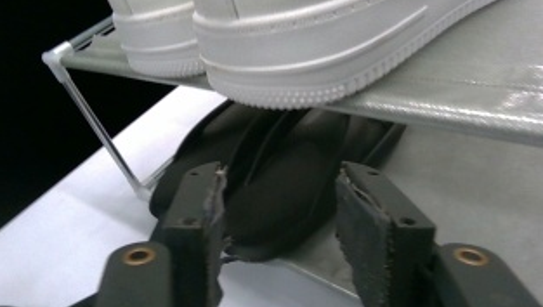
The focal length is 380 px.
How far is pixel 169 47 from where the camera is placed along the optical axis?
20.4 cm

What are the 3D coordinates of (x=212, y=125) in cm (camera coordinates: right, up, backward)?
(-7.3, 3.4, -46.2)

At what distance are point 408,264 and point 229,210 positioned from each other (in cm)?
28.4

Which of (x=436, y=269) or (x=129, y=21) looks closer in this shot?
(x=436, y=269)

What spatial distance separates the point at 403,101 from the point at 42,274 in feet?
1.37

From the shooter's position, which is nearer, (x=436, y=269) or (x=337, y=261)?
(x=436, y=269)

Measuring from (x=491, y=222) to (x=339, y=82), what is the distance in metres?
0.23

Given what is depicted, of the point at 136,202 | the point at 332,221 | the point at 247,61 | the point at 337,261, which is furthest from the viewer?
the point at 136,202

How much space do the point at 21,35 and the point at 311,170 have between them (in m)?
0.92

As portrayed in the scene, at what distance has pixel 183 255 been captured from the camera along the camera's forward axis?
0.07 m

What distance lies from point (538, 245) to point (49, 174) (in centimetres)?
111.3

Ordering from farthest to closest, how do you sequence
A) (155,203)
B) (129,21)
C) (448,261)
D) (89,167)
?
(89,167) → (155,203) → (129,21) → (448,261)

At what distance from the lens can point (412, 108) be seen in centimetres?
15.1

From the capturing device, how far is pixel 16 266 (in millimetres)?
418

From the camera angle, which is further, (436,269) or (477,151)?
(477,151)

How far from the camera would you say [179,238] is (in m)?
0.07

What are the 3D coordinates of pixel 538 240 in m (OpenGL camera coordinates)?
(0.198, -0.065, -0.288)

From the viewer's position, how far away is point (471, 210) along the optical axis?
12.62 inches

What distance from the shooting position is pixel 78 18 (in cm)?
105.3

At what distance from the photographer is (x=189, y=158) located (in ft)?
1.40

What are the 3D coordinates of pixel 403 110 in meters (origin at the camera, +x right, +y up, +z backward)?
(0.052, 0.017, -0.153)

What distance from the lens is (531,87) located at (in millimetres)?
143

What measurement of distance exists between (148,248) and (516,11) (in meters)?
0.20
